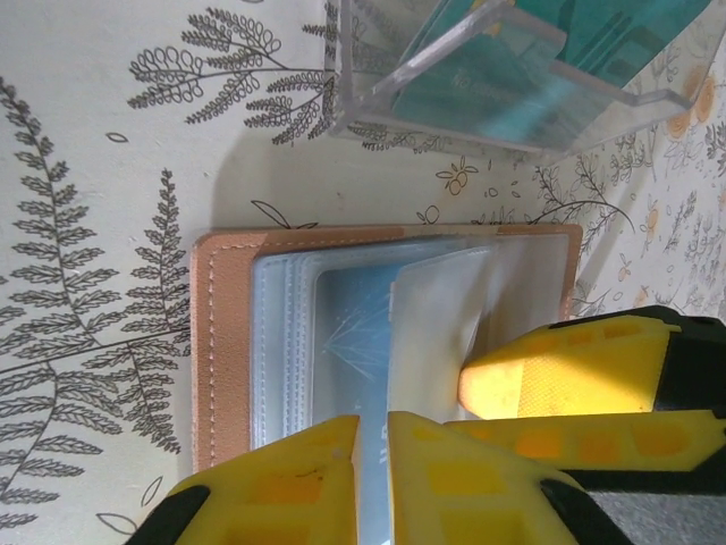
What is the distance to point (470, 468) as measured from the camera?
0.071m

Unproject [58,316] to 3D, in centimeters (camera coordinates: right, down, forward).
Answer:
(-5.6, 0.8, 8.0)

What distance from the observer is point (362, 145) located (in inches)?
4.52

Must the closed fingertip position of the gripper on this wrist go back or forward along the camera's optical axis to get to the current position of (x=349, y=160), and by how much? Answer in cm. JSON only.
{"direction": "forward", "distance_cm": 2.0}

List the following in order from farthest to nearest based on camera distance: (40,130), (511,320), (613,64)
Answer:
(511,320) > (613,64) > (40,130)

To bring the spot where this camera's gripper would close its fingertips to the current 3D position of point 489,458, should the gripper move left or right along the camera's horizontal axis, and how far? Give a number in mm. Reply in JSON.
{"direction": "right", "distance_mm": 18}

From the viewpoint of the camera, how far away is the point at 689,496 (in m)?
0.073

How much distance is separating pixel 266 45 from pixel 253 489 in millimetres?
86

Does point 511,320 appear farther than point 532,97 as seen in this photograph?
Yes

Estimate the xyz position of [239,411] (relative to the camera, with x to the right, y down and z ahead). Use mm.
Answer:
(-29, 32, 102)

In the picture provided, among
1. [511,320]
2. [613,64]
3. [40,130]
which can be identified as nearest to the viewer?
[40,130]

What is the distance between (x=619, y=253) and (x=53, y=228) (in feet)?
0.805

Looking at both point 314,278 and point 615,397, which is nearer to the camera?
point 314,278

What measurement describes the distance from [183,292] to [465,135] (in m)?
0.086

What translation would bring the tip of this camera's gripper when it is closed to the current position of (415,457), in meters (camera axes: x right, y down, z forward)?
(0.006, -0.005, -0.023)

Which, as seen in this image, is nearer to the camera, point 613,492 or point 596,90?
point 613,492

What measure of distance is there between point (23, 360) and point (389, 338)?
8.3cm

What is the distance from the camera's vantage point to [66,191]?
0.077 m

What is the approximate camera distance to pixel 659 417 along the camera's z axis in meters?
0.092

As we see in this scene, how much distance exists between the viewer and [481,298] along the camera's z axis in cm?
15.1

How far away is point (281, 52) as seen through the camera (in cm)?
9.6

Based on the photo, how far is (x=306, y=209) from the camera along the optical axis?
10.8cm

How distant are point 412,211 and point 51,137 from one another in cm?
8.8

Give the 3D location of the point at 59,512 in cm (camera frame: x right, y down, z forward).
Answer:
(-6.1, 4.7, 8.7)

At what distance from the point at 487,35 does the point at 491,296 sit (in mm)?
94

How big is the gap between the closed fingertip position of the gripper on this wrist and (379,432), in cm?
4.0

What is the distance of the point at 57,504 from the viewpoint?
0.086 meters
